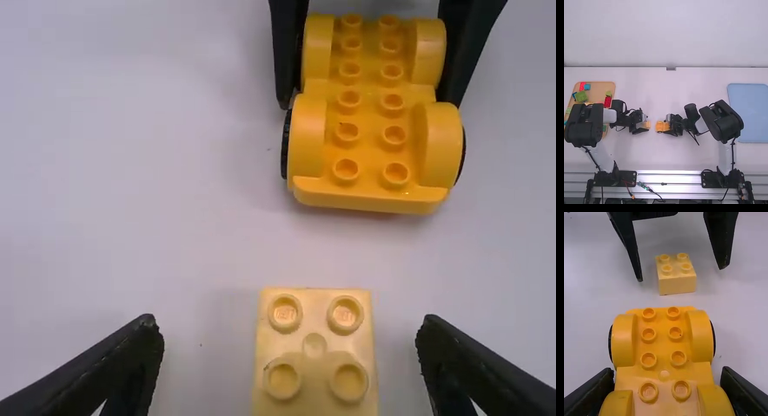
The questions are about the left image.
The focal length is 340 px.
Operator: If the end effector wanted to touch the pale yellow block located at (314, 355), how should it shift along each of its own axes? Answer in a sentence.
Robot: My fingers reach the pale yellow block located at (314, 355) once I move 0.3 inches right, 0.0 inches down and 0.3 inches back.
